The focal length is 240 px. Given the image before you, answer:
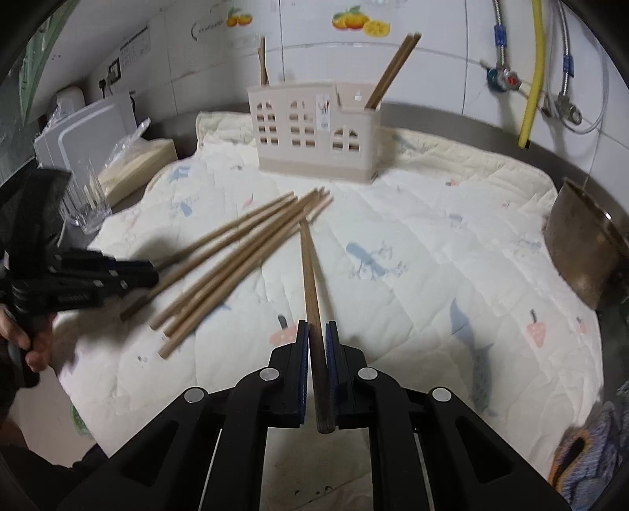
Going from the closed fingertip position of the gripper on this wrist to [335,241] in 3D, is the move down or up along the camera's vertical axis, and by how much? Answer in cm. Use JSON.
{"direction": "up", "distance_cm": 6.1}

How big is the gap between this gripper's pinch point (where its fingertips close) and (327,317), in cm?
4.2

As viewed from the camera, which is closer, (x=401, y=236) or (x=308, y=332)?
(x=308, y=332)

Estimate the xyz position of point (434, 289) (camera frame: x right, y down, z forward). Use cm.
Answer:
(9.9, 1.8, 18.2)

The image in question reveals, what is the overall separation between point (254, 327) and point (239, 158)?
0.37 meters

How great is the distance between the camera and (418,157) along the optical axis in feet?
1.13

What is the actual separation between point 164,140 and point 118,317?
0.51 meters

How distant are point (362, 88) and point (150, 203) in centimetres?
37.2

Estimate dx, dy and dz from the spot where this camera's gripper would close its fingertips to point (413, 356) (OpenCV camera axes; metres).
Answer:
(0.065, 0.023, 0.013)

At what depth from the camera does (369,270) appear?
0.20 metres

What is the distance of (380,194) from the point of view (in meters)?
0.30

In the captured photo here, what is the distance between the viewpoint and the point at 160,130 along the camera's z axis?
0.49 m

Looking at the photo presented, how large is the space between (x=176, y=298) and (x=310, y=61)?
0.44 metres

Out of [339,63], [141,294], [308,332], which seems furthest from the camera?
[339,63]

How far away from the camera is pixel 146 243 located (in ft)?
0.81

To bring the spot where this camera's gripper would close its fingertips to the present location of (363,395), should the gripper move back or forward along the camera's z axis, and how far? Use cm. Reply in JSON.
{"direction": "back", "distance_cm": 5.7}

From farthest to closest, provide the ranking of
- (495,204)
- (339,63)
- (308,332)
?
(339,63)
(495,204)
(308,332)

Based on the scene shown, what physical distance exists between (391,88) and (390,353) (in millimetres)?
407

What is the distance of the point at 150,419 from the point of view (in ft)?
0.36

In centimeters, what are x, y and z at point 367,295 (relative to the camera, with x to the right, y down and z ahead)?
(4.2, 2.2, 18.3)

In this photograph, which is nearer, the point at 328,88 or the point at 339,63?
the point at 328,88

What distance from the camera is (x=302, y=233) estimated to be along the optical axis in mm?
235

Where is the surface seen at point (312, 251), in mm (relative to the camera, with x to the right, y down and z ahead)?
(-1, -14, 222)

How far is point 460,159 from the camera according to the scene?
318mm

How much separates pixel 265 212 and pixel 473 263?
0.764ft

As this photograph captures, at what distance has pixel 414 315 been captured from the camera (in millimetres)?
166

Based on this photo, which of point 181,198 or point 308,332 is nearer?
point 308,332
